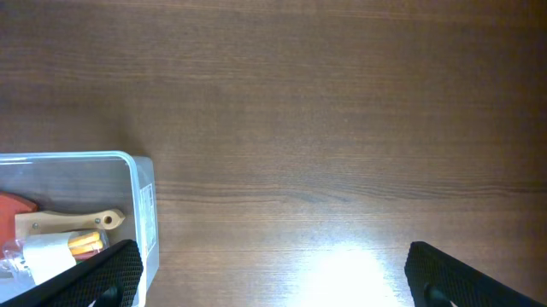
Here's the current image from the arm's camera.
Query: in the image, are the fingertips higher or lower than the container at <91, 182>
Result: Lower.
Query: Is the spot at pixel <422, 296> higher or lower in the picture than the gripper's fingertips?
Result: Lower.
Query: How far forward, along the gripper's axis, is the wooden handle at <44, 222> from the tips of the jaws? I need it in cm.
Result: Roughly 21.3 cm.
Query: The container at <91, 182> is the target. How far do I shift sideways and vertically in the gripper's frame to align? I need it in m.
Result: 0.248 m left, then 0.123 m down.
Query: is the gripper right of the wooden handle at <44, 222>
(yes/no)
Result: Yes.
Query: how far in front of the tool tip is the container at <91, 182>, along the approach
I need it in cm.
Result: About 25.4 cm.
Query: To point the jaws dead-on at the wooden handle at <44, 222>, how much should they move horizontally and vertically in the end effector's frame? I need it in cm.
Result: 29.5 cm left, then 15.9 cm down.
